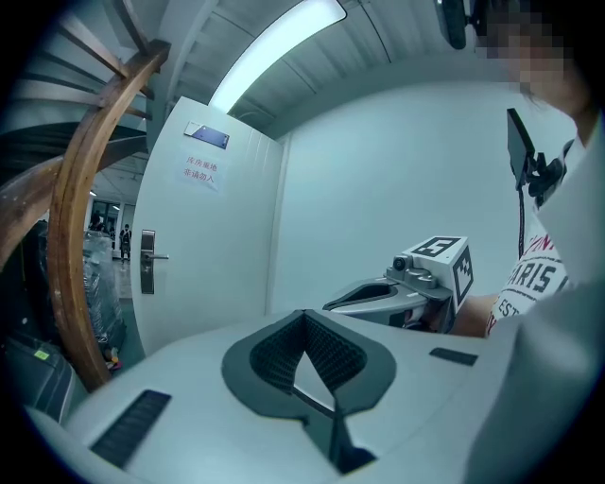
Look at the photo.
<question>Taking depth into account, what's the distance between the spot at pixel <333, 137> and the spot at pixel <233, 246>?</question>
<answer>1.017 metres</answer>
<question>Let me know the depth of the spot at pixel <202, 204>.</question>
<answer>0.742 metres</answer>
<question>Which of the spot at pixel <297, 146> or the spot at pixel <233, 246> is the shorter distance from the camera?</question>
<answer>the spot at pixel <233, 246></answer>
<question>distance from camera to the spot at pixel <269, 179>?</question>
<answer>1.073 metres</answer>
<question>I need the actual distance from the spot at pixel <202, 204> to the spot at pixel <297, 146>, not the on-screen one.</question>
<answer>0.853 metres</answer>
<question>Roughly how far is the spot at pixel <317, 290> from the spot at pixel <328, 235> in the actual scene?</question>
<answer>0.341 metres</answer>
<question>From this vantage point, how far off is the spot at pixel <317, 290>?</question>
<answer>0.845 metres</answer>
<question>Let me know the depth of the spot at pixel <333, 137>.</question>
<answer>0.854 metres</answer>
